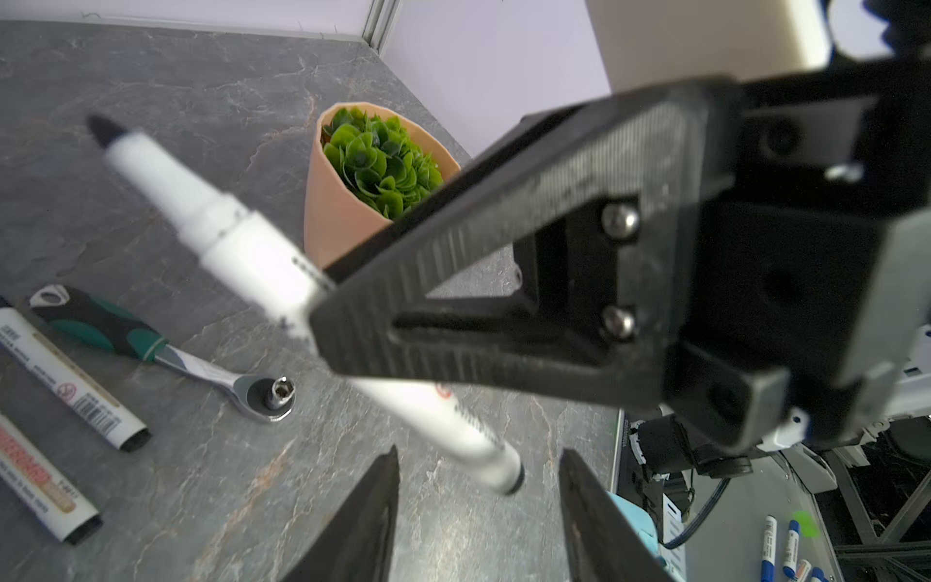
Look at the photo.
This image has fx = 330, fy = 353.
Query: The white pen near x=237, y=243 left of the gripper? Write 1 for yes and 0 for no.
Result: 1
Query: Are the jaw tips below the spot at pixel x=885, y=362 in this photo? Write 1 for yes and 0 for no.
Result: 1
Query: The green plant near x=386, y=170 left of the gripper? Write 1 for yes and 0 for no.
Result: 1
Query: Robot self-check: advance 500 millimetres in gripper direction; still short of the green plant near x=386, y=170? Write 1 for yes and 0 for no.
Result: 0
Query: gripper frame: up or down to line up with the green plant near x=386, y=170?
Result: up
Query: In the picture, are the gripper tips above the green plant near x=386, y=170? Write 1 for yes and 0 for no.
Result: 0
